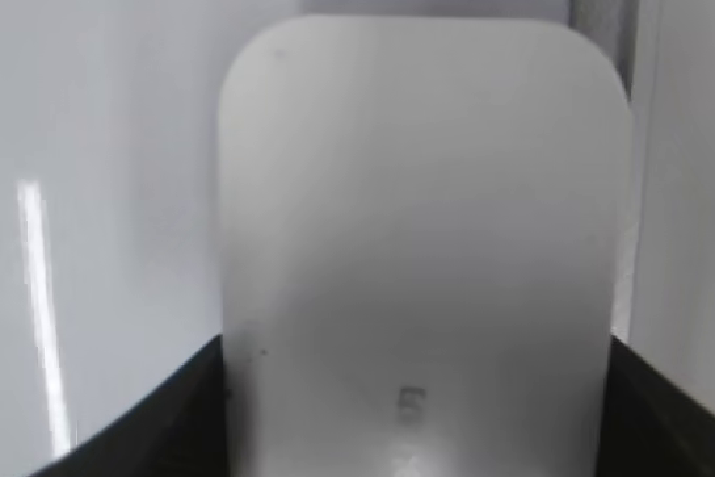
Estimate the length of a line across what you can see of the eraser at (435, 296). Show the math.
Actual size: about 5.8 cm
Opposite edges: (223, 296), (612, 296)
Apparent size = 612 - 223 = 389 px
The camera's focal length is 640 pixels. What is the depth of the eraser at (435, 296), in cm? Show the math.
Distance from the camera = focal length * actual size / apparent size = 640 * 5.8 / 389 = 9.5 cm
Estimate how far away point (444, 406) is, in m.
0.098
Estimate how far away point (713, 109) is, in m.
0.147
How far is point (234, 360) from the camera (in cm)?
10.2
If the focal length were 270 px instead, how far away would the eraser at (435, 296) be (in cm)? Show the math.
Distance from the camera = focal length * actual size / apparent size = 270 * 5.8 / 389 = 4.0 cm
